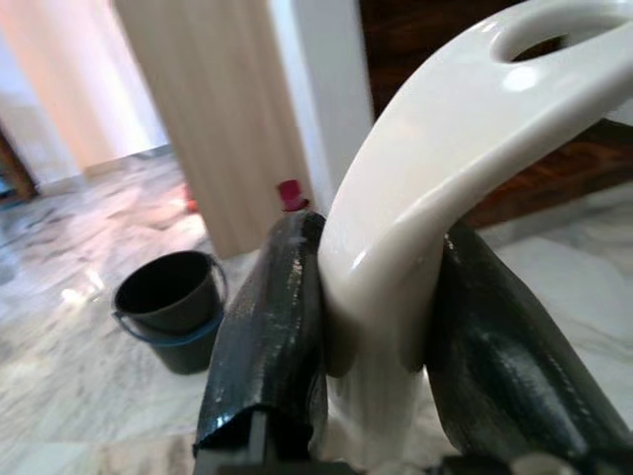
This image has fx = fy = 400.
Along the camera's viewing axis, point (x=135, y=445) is 39.6 inches out.
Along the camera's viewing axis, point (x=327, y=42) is 36.6 inches out.
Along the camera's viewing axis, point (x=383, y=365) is 2.7 inches out.
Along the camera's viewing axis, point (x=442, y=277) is 2.5 inches out.
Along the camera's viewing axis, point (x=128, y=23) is 47.6 inches out.
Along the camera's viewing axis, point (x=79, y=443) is 41.4 inches out.
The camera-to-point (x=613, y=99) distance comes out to 3.2 inches.
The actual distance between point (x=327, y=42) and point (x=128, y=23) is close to 27.0 inches.
